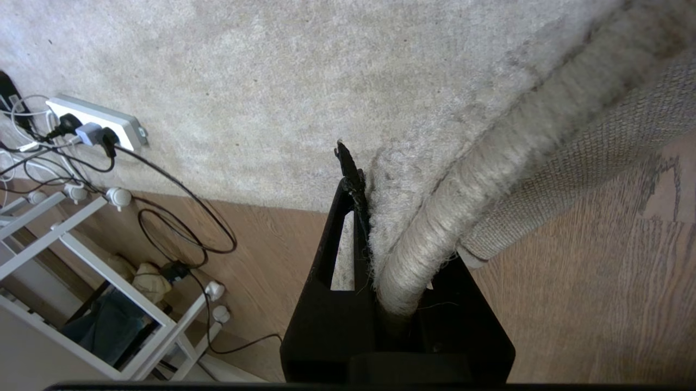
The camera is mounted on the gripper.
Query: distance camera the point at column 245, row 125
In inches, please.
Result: 20.0 inches
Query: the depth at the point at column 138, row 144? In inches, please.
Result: 25.7 inches
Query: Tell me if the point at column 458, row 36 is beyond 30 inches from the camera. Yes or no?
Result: no
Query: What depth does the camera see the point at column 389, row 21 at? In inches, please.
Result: 12.9 inches
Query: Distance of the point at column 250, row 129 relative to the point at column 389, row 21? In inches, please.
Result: 10.3 inches
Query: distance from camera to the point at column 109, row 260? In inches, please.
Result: 50.0 inches
